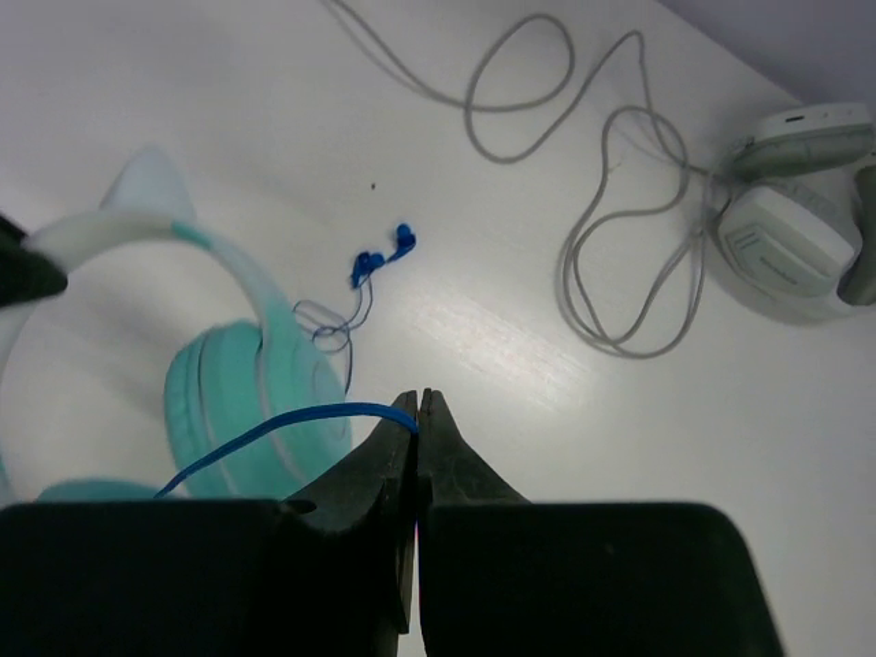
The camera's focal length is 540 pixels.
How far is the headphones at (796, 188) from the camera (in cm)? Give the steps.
Real span ≈ 17.5 cm
Opposite edges: (796, 110), (796, 311)
Span in the image = 311 − 110 = 201 px
Distance = focal length × real span ÷ span in the image = 540 × 17.5 ÷ 201 = 47.0 cm
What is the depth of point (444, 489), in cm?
8.1
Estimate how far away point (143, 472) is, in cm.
39.0
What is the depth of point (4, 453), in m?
0.37
